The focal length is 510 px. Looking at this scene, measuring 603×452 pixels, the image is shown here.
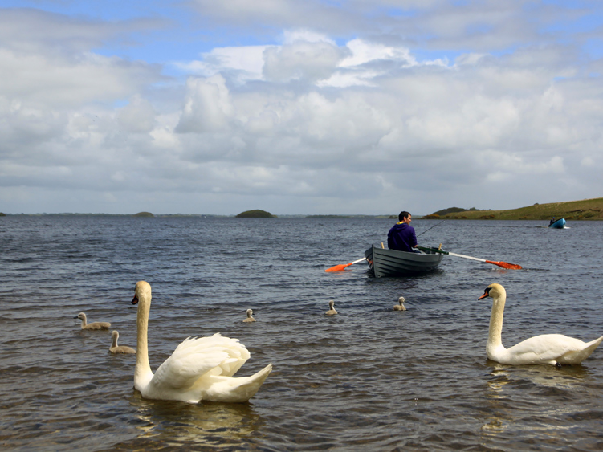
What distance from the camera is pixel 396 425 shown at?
20.3ft

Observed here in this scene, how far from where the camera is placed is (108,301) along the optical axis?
1664 centimetres

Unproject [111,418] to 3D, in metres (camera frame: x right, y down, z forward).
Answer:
(-2.41, 2.45, 6.62)

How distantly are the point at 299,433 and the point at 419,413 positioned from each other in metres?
1.64

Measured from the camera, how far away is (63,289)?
19.0 m

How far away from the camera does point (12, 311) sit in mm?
14345

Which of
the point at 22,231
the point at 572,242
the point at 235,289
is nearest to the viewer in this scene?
the point at 235,289

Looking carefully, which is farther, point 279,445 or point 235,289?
point 235,289

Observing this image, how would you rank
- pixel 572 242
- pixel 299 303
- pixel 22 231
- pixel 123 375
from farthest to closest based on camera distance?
pixel 22 231 > pixel 572 242 > pixel 299 303 > pixel 123 375

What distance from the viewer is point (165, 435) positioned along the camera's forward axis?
19.9ft

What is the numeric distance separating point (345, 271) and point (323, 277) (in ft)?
9.41

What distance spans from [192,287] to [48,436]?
1391cm

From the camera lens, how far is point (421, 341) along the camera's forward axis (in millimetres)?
10555

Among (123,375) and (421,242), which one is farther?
(421,242)

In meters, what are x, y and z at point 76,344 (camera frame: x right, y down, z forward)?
(-4.58, 2.43, 10.70)

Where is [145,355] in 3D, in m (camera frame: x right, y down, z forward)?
(-2.29, 1.91, 7.66)

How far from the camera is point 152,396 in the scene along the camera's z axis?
7154 millimetres

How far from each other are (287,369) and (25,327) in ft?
23.5

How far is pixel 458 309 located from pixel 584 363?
589cm

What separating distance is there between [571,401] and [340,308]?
864cm

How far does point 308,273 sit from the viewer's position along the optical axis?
83.8 ft

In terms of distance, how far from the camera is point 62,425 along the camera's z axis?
21.2 ft

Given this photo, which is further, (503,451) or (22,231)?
(22,231)
